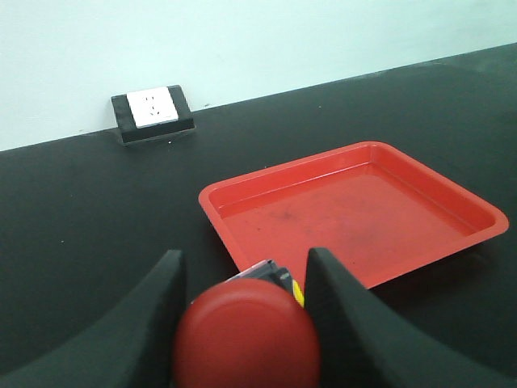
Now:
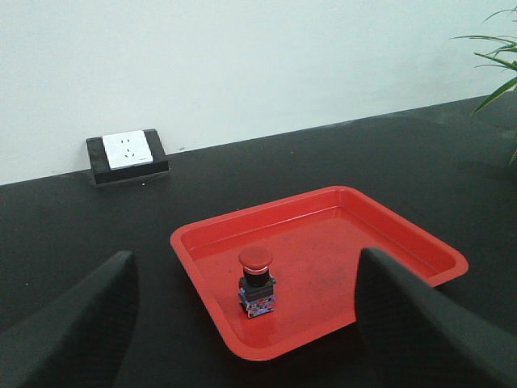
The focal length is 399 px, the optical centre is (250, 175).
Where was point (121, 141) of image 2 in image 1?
[146, 99]
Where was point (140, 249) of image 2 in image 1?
[169, 207]
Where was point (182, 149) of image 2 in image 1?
[207, 106]
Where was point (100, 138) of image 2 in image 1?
[125, 96]
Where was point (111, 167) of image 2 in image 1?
[138, 125]
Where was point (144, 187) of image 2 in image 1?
[170, 145]
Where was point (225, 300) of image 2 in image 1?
[255, 257]
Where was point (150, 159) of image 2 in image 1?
[175, 117]
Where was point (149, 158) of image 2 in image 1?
[174, 116]
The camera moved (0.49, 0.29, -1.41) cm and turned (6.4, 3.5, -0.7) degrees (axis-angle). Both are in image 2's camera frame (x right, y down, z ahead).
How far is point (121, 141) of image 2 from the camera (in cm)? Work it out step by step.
Match in image 1: (146, 99)
Lens distortion: small
Corrected for the turn = (146, 99) rotated by (-6.4, -3.5, 0.7) degrees = (122, 142)
Parallax in x = 122 - 121 = 1 px, too small to triangulate
Estimated depth: about 84.0 cm
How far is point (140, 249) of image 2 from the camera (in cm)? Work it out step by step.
Match in image 1: (169, 207)
Lens distortion: small
Corrected for the turn = (169, 207) rotated by (-6.4, -3.5, 0.7) degrees = (141, 252)
Parallax in y = 252 - 249 = 3 px, too small to triangulate
Estimated depth: about 59.5 cm
